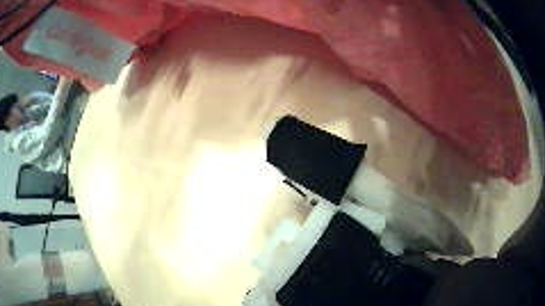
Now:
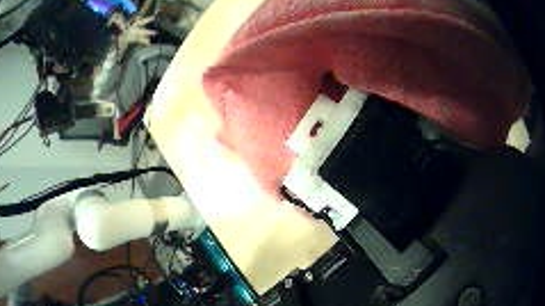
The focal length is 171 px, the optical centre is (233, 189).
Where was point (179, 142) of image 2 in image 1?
[83, 186]
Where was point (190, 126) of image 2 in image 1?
[89, 165]
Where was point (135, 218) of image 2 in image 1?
[26, 272]
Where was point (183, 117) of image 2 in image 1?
[86, 157]
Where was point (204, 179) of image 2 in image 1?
[97, 224]
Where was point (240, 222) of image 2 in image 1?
[129, 278]
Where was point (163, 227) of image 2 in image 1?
[60, 286]
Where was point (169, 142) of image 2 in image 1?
[78, 188]
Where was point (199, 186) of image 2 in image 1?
[95, 234]
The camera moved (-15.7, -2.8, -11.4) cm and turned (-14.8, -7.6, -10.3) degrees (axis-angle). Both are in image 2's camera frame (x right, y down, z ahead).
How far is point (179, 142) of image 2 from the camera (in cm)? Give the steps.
Match in image 1: (83, 186)
Lens distortion: too large to triangulate
Depth ≈ 48.6 cm
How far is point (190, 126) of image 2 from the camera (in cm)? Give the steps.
Match in image 1: (89, 165)
Lens distortion: too large to triangulate
Depth ≈ 45.6 cm
